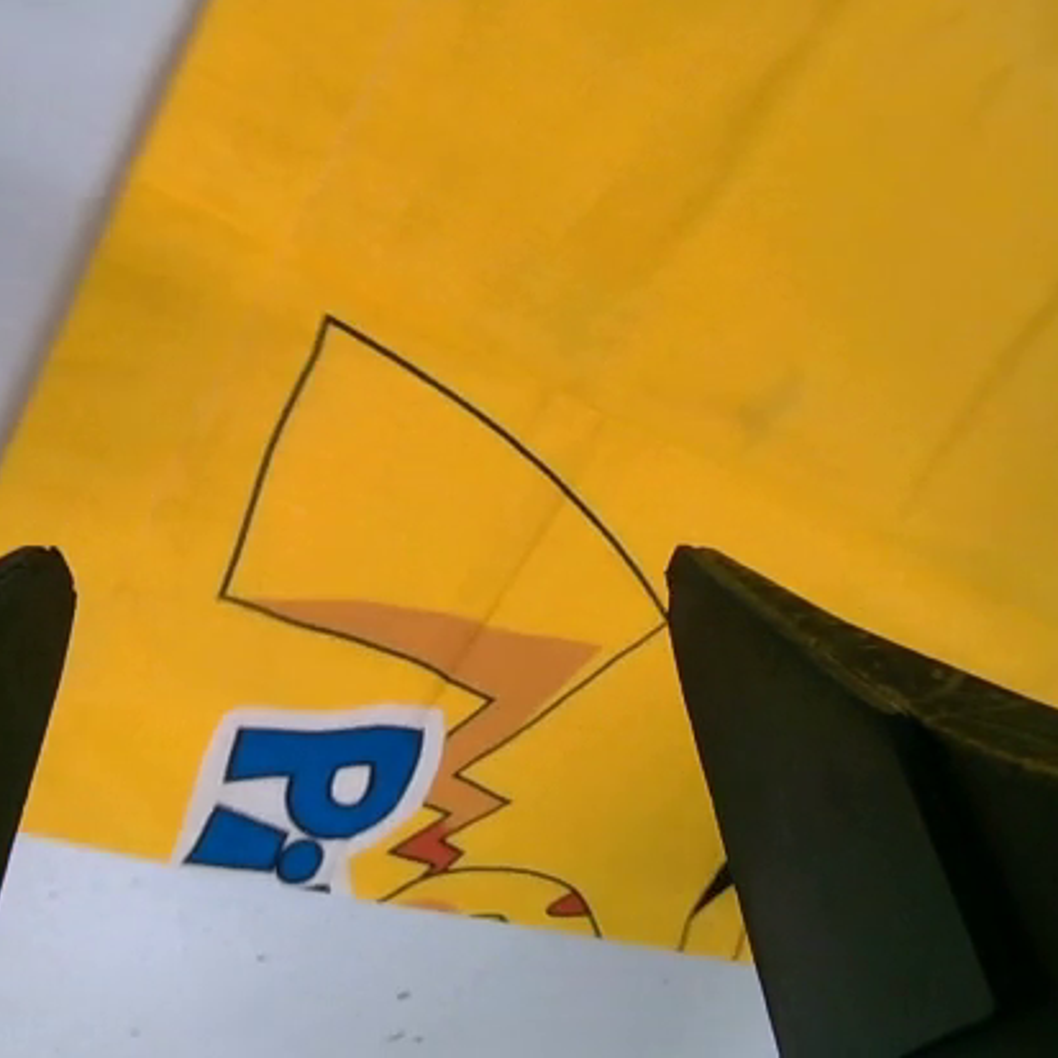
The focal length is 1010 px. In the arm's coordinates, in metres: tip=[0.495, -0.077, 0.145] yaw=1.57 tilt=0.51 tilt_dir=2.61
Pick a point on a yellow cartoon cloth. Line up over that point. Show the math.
Yellow cartoon cloth: at (616, 193)
Going straight down, the gripper lands at: (248, 315)
Error right in the picture ≈ 0.100 m
Error up in the picture ≈ 0.026 m
Picture right, in the arm's axes = (cos(yaw), sin(yaw)) = (cos(1.57), sin(1.57)) = (0.001, 1.000)
Picture up, in the arm's axes = (-sin(yaw), cos(yaw)) = (-1.000, 0.001)
Move = error right × picture right + error up × picture up = 0.100 × (0.001, 1.000) + 0.026 × (-1.000, 0.001) = (-0.026, 0.100) m
Target = tip + move = (0.495, -0.077) + (-0.026, 0.100) = (0.469, 0.023) m
Distance to move = √((-0.026)² + 0.100²) = 0.103 m
Lined up to begin with (within 0.02 m)? 0.103 ≥ 0.02, so no
